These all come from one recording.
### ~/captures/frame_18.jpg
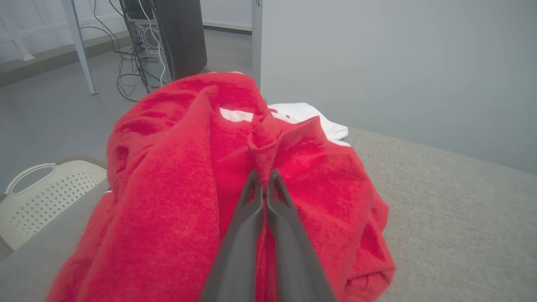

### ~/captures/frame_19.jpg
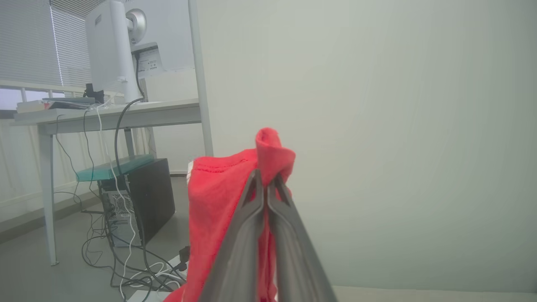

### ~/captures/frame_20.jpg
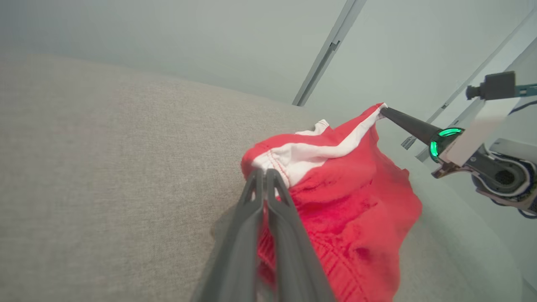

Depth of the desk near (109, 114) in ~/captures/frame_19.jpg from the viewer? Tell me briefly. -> 0.721 meters from the camera.
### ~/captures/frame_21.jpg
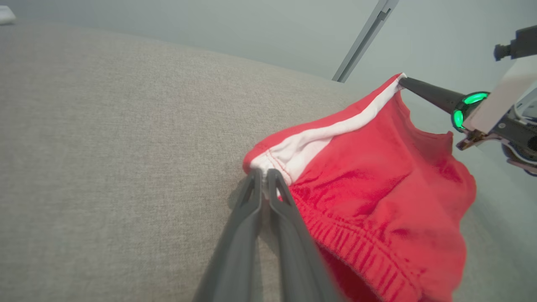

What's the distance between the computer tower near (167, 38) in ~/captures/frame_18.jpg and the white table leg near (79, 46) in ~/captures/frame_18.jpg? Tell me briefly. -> Estimated: 0.435 meters.
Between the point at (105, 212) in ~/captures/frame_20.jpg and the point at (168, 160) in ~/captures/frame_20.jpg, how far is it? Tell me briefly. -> Somewhere around 0.060 meters.
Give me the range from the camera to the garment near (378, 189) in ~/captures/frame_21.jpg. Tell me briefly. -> About 0.177 meters from the camera.
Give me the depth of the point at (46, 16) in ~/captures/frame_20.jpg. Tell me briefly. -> Roughly 0.377 meters from the viewpoint.
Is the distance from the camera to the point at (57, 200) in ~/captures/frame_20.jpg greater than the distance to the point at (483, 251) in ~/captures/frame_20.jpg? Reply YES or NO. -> NO
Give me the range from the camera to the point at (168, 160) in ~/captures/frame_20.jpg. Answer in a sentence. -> That's 0.167 meters.
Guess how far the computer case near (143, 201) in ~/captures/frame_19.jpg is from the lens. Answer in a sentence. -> I'd estimate 1.174 meters.
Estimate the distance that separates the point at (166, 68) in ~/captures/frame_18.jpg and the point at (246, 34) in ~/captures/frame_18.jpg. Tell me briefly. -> Roughly 1.613 meters in a straight line.
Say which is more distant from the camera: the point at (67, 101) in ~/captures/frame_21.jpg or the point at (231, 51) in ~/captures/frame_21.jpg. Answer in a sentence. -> The farther one is the point at (231, 51) in ~/captures/frame_21.jpg.
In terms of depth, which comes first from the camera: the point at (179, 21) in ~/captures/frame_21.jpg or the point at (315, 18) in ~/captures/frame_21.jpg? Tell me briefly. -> Closer: the point at (179, 21) in ~/captures/frame_21.jpg
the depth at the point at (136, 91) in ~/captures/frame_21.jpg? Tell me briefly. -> Estimated at 0.162 meters.
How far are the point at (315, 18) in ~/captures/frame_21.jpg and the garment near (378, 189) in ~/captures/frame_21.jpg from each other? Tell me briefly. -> Estimated: 0.554 meters.
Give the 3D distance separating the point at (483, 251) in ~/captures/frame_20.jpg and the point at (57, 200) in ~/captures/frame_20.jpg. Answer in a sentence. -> I'd say 0.517 meters.
